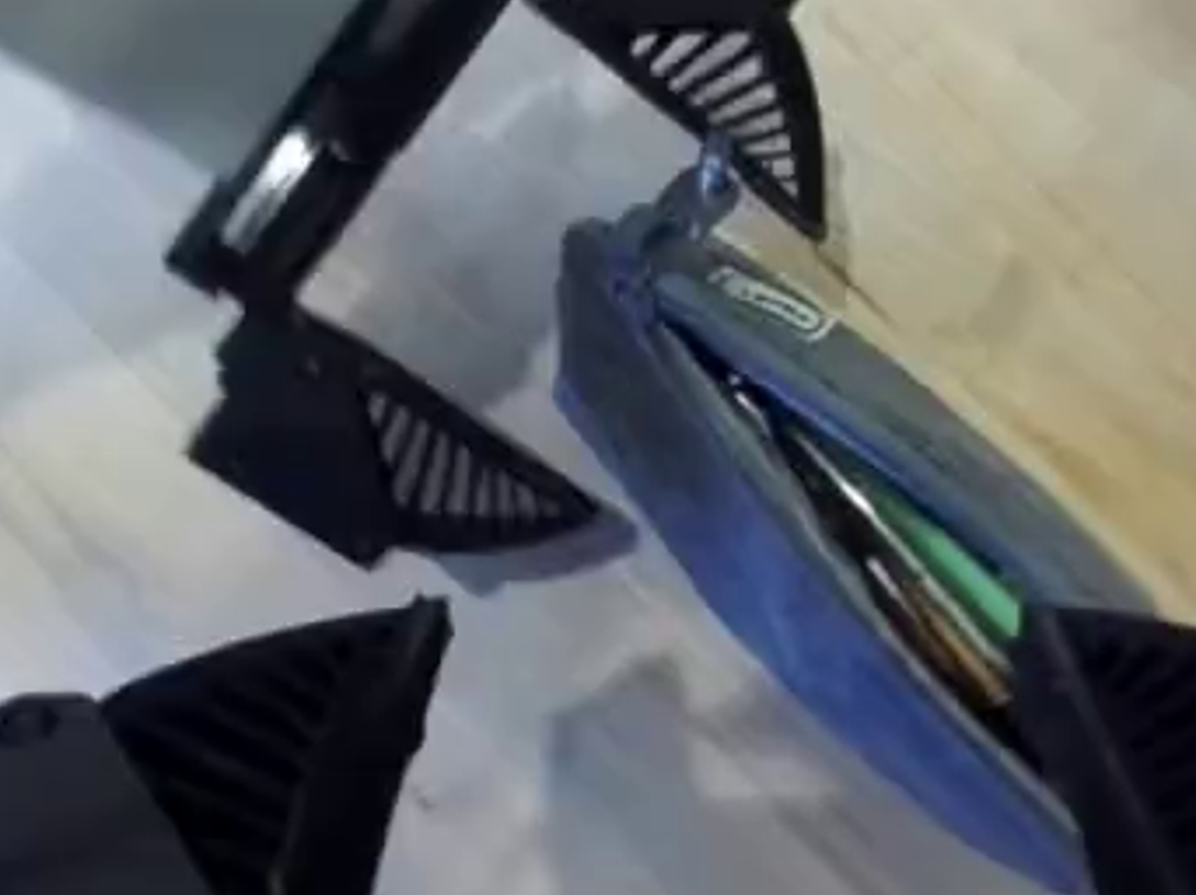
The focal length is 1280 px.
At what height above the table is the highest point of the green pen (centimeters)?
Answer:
It reaches 8.5 cm.
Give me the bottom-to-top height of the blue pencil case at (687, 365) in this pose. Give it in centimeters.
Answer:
It's 9.6 cm tall.
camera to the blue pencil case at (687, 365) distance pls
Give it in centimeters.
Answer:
Somewhere near 32.1 cm.
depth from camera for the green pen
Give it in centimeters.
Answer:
32.3 cm or so.
